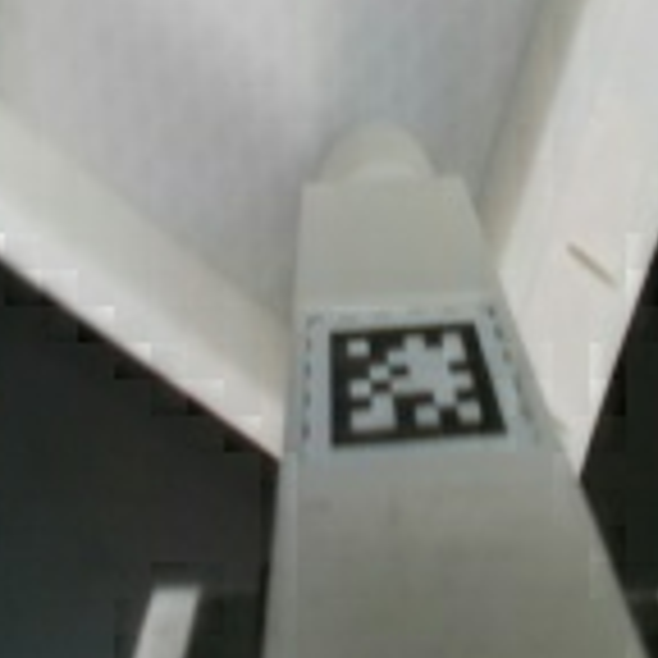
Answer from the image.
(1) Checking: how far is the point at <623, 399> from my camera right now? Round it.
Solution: 18 centimeters
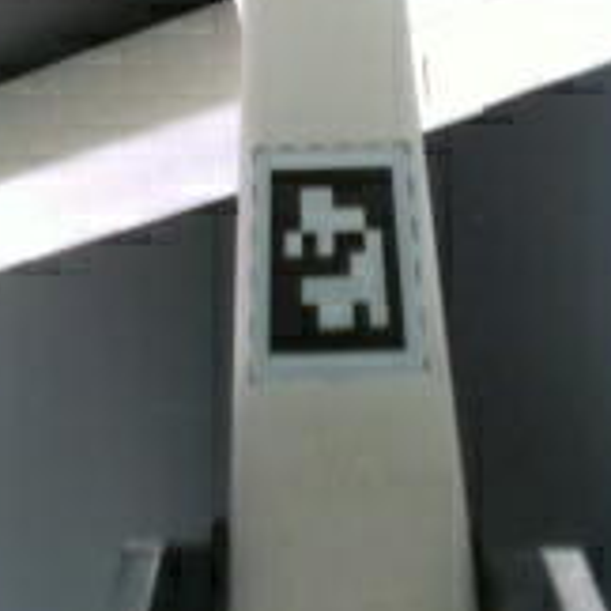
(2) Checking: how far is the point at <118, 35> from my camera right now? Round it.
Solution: 20 centimeters
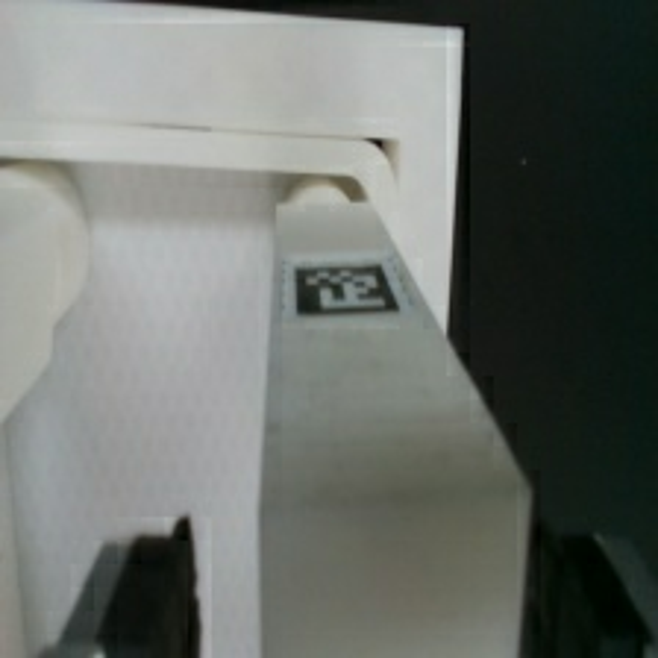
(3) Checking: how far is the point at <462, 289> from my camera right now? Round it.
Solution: 20 centimeters
